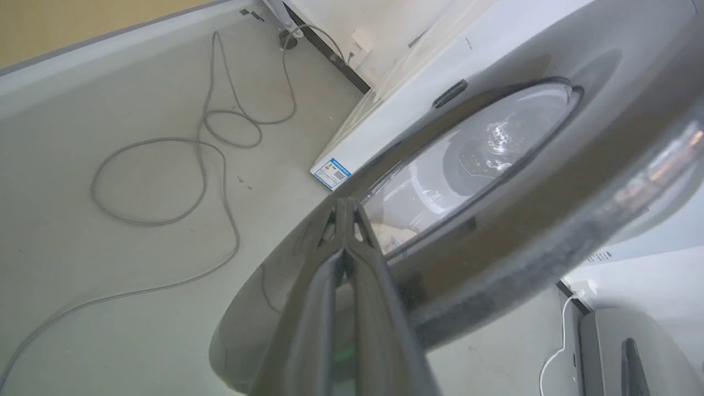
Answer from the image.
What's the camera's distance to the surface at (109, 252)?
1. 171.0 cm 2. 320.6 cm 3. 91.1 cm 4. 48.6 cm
4
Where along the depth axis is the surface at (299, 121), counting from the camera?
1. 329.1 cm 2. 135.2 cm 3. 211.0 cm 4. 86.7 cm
4
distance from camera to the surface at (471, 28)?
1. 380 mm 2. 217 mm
1
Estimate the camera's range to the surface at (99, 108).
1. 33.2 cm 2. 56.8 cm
2
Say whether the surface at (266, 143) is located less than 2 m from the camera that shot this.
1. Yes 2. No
1
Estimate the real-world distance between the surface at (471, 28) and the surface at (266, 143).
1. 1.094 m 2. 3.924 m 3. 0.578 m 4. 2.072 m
3
